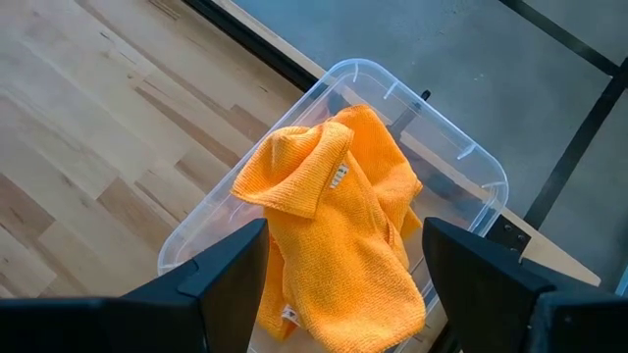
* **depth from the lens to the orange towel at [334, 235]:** 25.8 cm
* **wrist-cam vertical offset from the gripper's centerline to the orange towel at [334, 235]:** 7.9 cm down
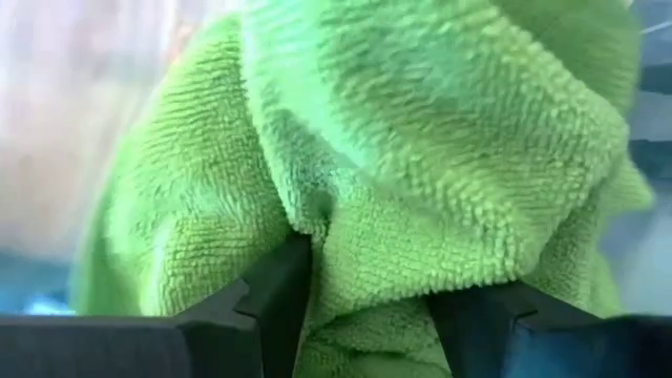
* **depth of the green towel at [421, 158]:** 7.5 cm
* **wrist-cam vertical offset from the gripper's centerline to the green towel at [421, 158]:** 3.7 cm up
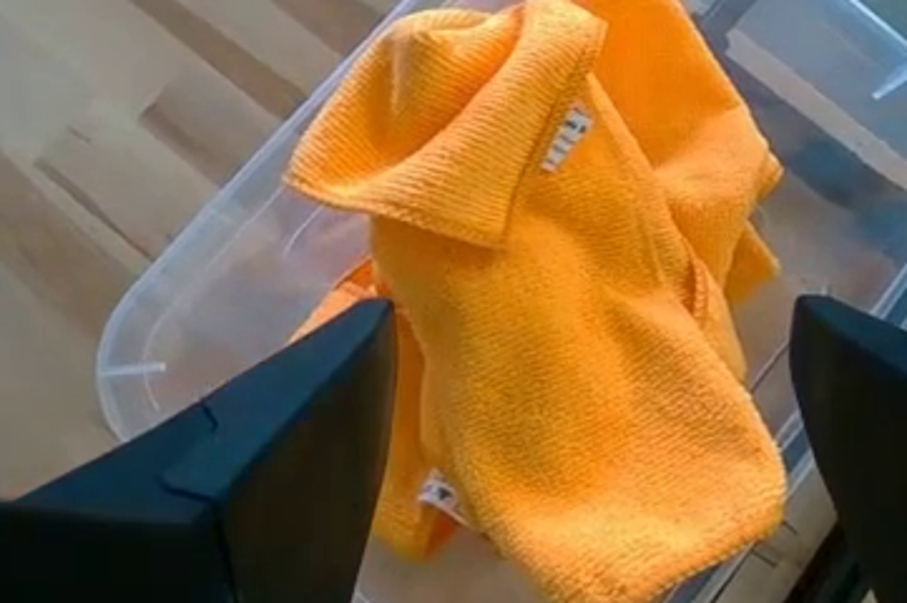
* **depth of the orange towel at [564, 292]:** 25.8 cm
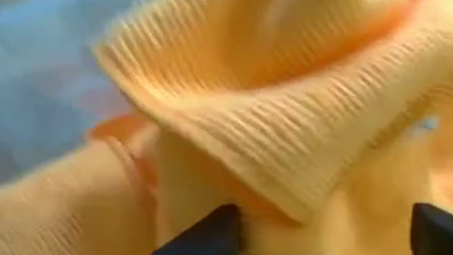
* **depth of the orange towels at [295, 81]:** 11.0 cm
